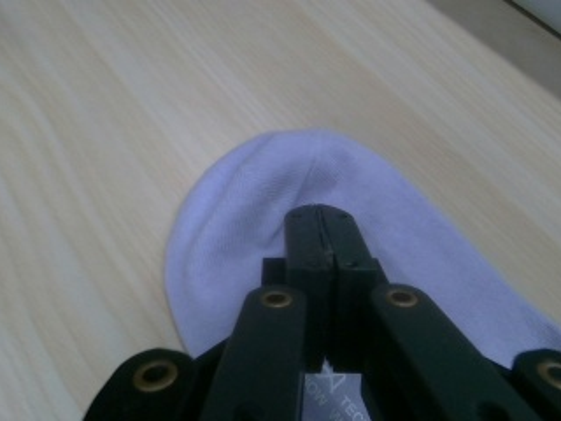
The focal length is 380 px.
Of point (9, 134) and point (468, 265), the one nearer the lens is point (468, 265).
Point (48, 399) is at a depth of 98 mm.
From where the picture was taken, point (435, 32) is about 162 mm away.
The depth of point (451, 155) is 137 mm.
Point (426, 178) has a depth from the camera of 133 mm.
Point (223, 69) lies at a distance from point (426, 178) of about 86 mm.
